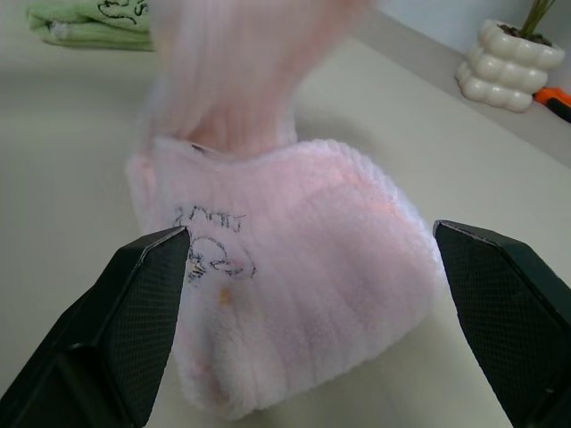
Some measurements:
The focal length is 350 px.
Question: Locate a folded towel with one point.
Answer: x=294, y=259

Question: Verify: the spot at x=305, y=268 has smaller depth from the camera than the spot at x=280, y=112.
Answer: yes

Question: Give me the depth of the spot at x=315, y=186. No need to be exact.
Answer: 17 cm

